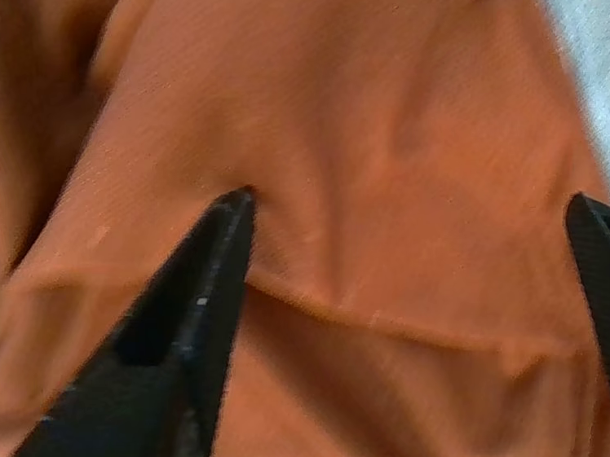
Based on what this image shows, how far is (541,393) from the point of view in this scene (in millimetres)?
168

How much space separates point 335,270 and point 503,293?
0.052 m

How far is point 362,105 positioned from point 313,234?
0.039 meters

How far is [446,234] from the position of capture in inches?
5.94

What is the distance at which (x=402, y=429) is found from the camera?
180mm

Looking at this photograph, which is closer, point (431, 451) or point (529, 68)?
point (529, 68)

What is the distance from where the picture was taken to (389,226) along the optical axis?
6.00 inches

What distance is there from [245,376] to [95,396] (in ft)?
0.337

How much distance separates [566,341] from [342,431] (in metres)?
0.077

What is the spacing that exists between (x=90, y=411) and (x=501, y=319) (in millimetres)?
126

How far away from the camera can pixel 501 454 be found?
177 mm

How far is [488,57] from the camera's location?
0.128m

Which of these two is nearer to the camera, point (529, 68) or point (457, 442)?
point (529, 68)

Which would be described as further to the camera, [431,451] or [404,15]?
[431,451]

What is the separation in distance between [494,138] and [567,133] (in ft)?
0.064

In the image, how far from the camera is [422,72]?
0.429 feet

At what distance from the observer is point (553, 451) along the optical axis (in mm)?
171

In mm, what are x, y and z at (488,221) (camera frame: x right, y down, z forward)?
(53, -2, 147)

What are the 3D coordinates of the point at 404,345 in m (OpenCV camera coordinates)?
(0.033, 0.039, 0.175)

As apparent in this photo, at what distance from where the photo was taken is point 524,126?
13.1 centimetres

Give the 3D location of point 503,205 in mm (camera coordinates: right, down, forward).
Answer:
(56, -6, 144)
